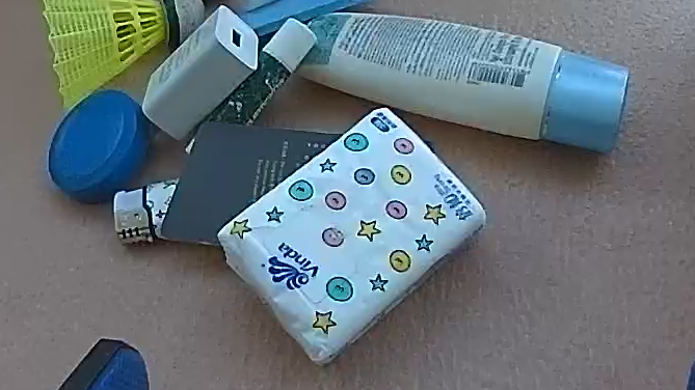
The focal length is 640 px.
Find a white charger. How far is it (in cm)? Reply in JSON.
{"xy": [206, 70], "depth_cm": 22.8}
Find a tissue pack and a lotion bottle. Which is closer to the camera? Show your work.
Tissue pack: at (354, 234), depth ≈ 19.3 cm
Lotion bottle: at (463, 75), depth ≈ 22.7 cm
Depths: 19.3 < 22.7
Answer: tissue pack
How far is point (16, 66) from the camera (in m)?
0.276
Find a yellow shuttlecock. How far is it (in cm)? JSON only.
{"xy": [101, 44], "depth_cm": 25.1}
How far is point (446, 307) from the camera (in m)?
0.203
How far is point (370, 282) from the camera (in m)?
0.187
